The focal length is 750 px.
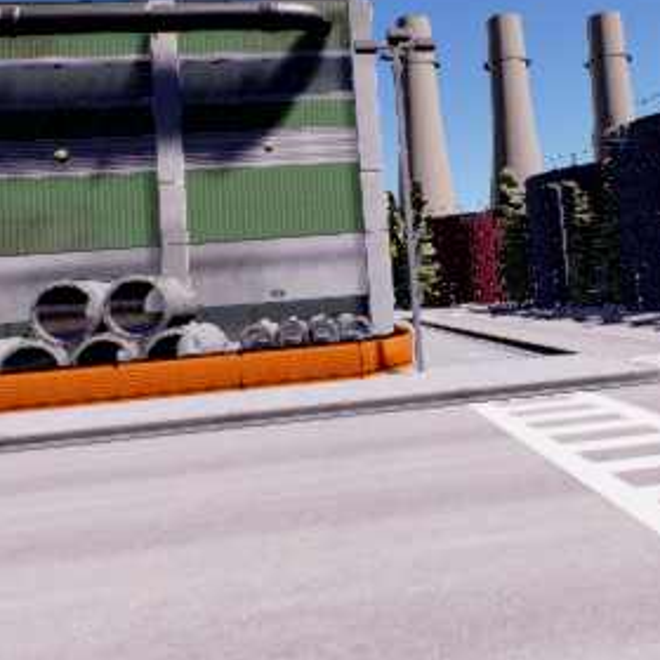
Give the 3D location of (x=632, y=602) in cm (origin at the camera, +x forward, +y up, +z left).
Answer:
(621, -218, -249)

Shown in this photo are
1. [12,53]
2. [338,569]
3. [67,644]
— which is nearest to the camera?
[67,644]

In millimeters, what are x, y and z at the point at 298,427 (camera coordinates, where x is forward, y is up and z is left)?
(16437, -1924, 557)

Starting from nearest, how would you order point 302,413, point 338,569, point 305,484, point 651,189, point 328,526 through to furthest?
point 338,569, point 328,526, point 305,484, point 302,413, point 651,189

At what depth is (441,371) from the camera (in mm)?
22001

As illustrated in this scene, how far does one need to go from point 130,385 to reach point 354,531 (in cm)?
1404

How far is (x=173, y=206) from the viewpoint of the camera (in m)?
30.6

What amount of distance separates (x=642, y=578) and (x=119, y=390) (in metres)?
17.3

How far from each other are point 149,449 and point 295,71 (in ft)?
65.6

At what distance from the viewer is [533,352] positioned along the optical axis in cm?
2856

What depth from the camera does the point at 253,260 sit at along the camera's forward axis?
31.0m

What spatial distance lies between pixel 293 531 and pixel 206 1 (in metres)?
26.9

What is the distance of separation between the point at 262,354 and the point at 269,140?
40.3ft

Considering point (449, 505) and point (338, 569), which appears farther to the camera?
point (449, 505)

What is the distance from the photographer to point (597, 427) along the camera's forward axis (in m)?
13.1

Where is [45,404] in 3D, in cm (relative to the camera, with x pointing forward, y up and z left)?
(2186, -177, 741)

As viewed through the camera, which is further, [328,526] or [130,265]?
[130,265]

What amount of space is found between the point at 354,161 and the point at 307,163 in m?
1.94

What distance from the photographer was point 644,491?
911 cm

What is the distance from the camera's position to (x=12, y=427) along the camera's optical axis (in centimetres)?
1893

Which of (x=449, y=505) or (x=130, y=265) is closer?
(x=449, y=505)

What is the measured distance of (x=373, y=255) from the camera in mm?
30856

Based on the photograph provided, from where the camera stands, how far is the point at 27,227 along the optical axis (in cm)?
3078
